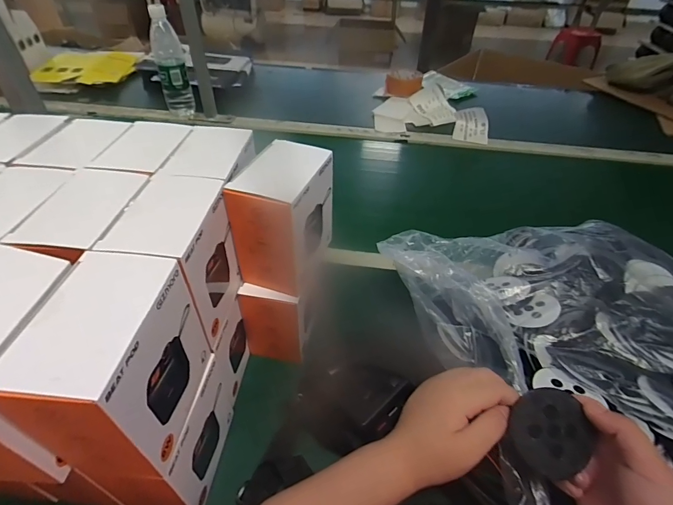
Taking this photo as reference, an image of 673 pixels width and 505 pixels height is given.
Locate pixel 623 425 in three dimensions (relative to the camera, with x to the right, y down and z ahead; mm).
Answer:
(207, 124, 268)

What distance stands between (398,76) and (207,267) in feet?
3.303

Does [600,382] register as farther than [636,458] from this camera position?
Yes

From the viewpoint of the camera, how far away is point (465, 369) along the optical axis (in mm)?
317

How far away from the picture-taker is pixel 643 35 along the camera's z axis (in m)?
2.040

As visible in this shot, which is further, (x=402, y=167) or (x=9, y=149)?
(x=402, y=167)

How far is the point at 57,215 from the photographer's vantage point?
27.7cm

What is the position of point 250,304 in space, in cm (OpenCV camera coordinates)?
(-8.7, 5.3, 37.9)

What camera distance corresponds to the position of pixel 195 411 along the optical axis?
29.1 cm

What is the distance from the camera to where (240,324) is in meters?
0.399

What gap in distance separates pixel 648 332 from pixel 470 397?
0.230 m

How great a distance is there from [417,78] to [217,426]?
1.037m

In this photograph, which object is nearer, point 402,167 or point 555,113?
point 402,167

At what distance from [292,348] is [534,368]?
25.8 centimetres

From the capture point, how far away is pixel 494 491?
30.5cm

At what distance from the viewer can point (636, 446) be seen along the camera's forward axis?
0.846 feet

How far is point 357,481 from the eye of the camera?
292mm

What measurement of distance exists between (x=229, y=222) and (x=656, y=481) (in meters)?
0.363

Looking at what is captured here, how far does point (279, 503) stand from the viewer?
0.933 feet

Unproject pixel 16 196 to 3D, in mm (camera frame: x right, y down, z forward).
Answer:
(-249, -43, 289)

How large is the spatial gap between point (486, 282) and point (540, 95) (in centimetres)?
91.0

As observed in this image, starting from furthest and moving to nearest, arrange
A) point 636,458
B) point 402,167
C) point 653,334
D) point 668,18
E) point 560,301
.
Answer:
point 668,18, point 402,167, point 560,301, point 653,334, point 636,458

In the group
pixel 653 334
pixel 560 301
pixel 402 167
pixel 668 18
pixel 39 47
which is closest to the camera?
pixel 653 334
